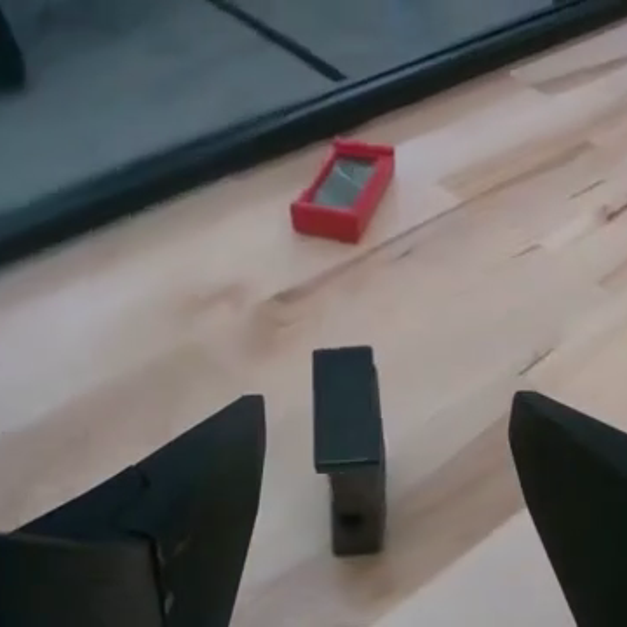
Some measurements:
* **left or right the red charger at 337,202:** left
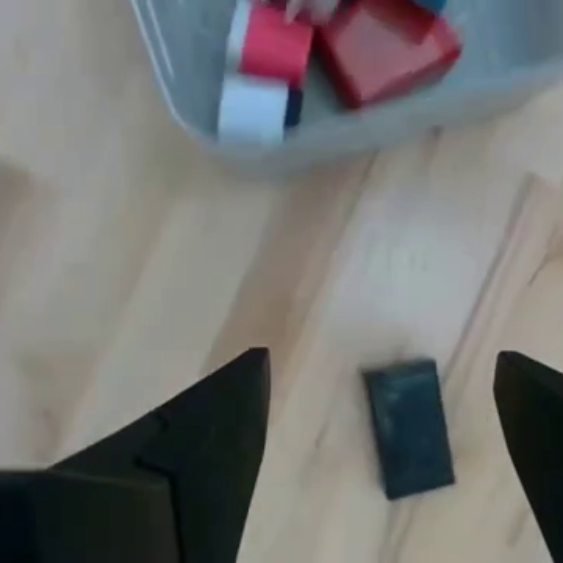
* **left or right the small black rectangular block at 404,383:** right
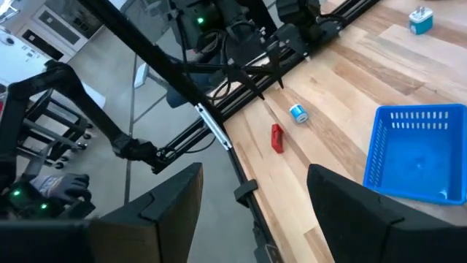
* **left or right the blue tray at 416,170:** right
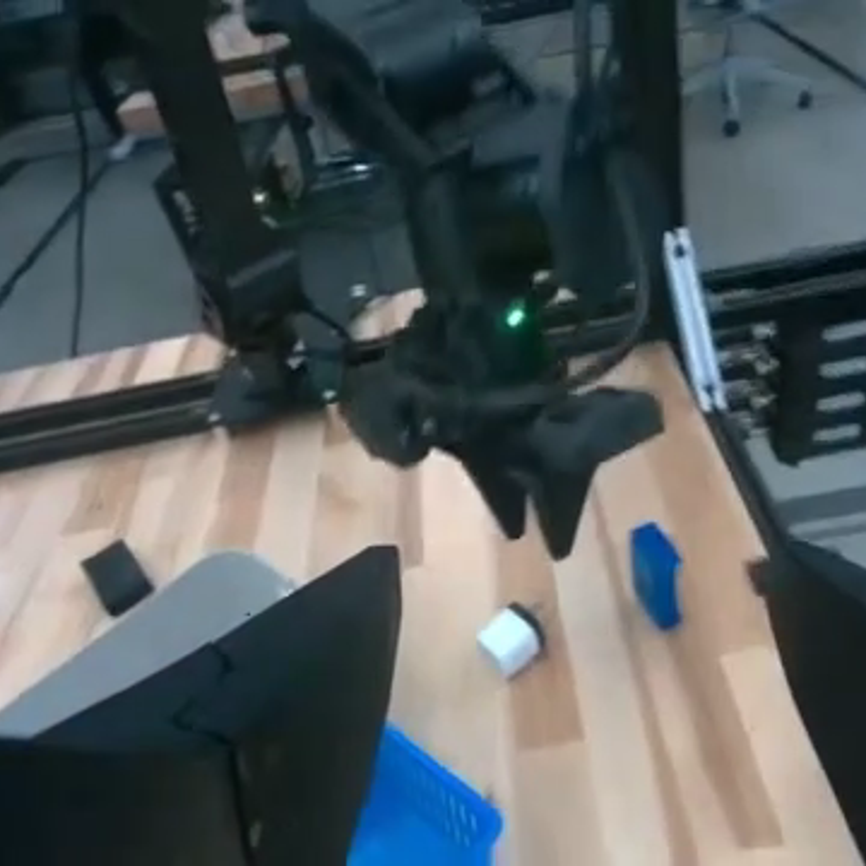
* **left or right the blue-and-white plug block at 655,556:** right
